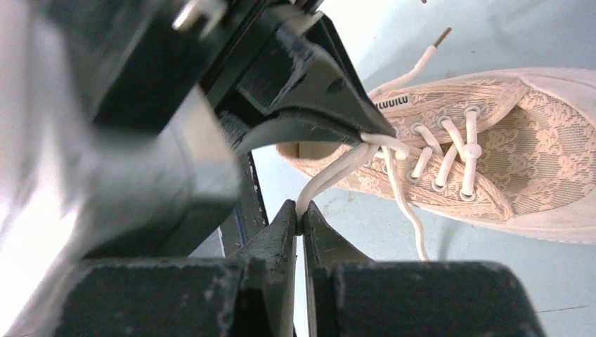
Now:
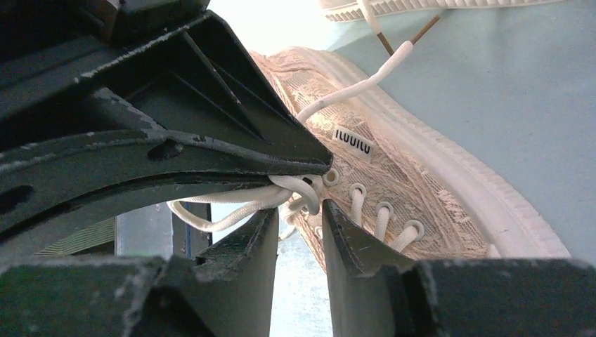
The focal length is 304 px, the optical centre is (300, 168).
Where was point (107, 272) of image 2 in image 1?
on the gripper
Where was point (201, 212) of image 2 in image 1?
[251, 201]
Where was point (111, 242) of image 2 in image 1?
hidden
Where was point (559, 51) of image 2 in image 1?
out of view
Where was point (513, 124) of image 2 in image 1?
[535, 16]
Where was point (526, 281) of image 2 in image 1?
on the gripper
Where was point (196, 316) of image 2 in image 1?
on the gripper
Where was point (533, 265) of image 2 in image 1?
on the gripper
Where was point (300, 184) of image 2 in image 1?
moved
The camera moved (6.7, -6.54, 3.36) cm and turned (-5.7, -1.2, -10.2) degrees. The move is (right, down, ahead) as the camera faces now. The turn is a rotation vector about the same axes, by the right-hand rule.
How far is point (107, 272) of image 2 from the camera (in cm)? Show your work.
Same point in image 1: it moves with the camera, so can't triangulate
Depth by eye ≈ 3.4 cm
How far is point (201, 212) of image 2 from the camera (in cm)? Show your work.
Same point in image 1: (251, 201)
Lens distortion: small
With the camera's turn undone = (251, 201) rotated by (5.7, 1.2, 10.2) degrees = (255, 162)
Disparity in x = 255 - 201 = 54 px
Pixels from centre = 255 - 300 = -45 px
Depth = (focal length * move right - pixels from centre * move ahead) / disparity = (304 * 6.7 - (-45) * 3.36) / 54 = (2036.8 - (-151.2)) / 54 = 2188 / 54 = 40.5 cm
